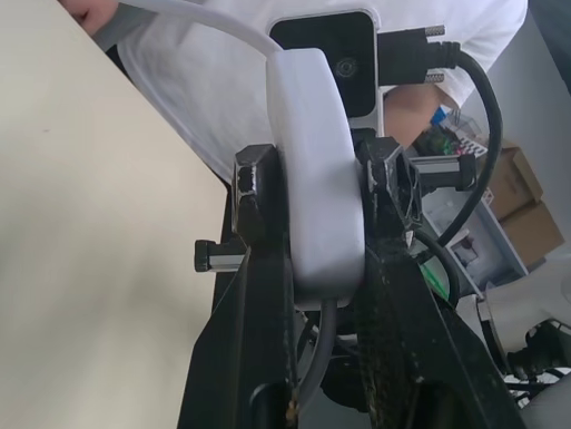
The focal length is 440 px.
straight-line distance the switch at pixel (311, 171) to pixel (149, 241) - 34.3 cm.
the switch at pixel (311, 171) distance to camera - 8.5 cm.
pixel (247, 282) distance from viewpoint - 7.5 cm.
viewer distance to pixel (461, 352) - 6.6 cm.
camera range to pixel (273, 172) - 9.3 cm.
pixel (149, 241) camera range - 40.1 cm.
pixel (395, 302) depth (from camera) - 6.8 cm.
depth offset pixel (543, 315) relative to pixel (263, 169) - 21.7 cm.
